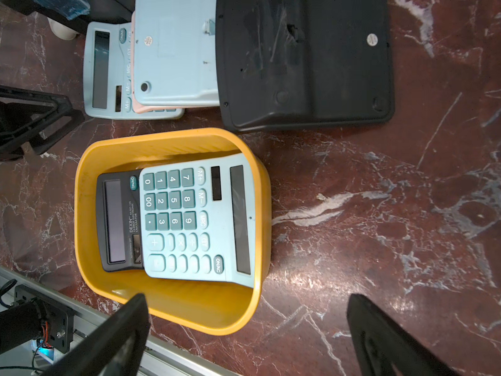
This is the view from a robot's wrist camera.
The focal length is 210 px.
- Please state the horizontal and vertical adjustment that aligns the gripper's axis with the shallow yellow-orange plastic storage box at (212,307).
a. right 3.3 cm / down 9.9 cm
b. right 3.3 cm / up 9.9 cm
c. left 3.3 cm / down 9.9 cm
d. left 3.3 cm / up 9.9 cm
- c
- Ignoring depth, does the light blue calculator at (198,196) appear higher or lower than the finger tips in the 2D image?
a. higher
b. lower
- a
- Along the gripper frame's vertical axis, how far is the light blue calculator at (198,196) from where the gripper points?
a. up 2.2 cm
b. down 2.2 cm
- b
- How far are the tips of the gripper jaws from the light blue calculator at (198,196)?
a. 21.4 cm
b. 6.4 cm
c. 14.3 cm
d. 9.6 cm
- c
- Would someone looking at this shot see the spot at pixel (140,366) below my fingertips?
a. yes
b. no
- a
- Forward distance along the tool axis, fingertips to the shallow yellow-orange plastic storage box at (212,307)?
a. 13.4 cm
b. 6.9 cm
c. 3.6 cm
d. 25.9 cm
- b
